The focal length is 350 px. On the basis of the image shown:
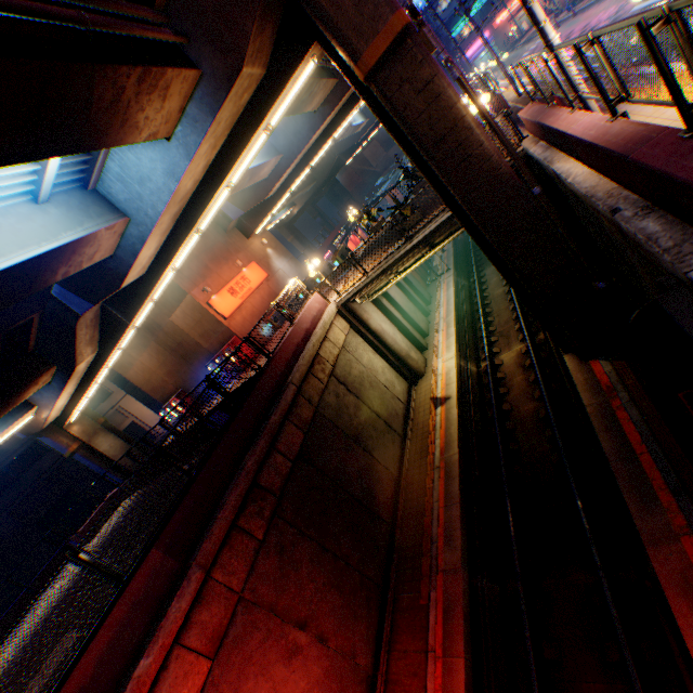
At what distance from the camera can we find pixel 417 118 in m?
8.84

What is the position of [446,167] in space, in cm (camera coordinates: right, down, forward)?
(270, -482, 933)

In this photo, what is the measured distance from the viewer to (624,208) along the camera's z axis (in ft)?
16.6

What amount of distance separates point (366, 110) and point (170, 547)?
54.1 metres

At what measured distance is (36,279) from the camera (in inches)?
394

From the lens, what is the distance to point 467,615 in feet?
30.0

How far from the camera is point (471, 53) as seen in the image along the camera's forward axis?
65562 mm

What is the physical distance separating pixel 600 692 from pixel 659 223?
30.5ft

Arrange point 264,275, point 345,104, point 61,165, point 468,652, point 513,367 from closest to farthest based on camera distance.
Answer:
1. point 468,652
2. point 61,165
3. point 513,367
4. point 345,104
5. point 264,275

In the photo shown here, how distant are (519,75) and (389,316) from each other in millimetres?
25254

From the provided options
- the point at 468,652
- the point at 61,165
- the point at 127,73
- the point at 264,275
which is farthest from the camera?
the point at 264,275

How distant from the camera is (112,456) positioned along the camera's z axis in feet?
85.6

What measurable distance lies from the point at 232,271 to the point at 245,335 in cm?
544

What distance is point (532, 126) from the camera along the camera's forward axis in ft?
32.3

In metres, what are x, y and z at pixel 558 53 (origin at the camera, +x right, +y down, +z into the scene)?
(4.14, -5.73, 6.78)

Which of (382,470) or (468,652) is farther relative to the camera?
(382,470)

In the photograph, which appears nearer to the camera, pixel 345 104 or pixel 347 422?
pixel 347 422

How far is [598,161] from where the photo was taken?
5.75 meters

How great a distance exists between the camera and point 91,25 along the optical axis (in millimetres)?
6102

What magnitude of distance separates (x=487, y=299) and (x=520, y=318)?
186 inches

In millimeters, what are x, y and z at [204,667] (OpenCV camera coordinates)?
(-2875, 6482, 6996)

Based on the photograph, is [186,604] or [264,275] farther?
[264,275]

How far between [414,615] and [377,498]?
3596 mm
